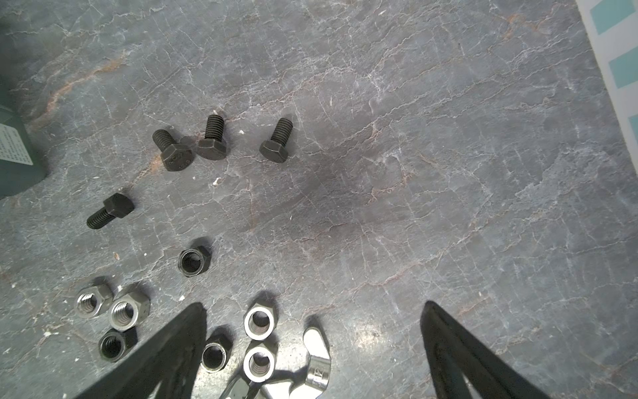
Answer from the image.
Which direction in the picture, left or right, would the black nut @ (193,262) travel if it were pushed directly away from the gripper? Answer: left
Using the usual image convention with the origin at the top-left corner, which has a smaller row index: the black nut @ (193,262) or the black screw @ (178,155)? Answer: the black screw
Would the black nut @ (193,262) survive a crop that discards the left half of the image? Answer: no
